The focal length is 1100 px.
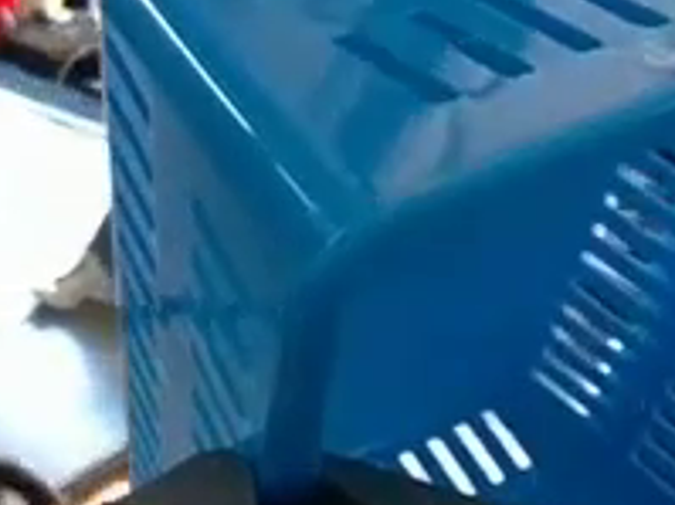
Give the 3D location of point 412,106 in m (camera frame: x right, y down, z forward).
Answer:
(0.006, -0.013, 0.101)

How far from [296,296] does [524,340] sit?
0.483 ft

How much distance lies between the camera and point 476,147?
95 millimetres

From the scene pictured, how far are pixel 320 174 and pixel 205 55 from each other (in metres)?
0.023

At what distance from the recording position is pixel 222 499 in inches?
3.15

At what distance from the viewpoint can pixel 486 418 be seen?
9.37 inches

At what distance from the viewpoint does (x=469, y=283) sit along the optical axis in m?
0.213

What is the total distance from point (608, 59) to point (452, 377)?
0.423ft

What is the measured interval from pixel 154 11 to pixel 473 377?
0.134 meters

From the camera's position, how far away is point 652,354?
0.217m

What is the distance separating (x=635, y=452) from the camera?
0.747 ft

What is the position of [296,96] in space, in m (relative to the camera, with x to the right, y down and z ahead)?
(-0.004, -0.014, 0.102)

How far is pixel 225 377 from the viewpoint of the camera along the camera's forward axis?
108 millimetres

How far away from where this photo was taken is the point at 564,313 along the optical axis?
226 mm

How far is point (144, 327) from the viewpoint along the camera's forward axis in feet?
0.444

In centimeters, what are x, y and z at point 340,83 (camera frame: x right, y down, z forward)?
(0.0, -1.6, 10.4)
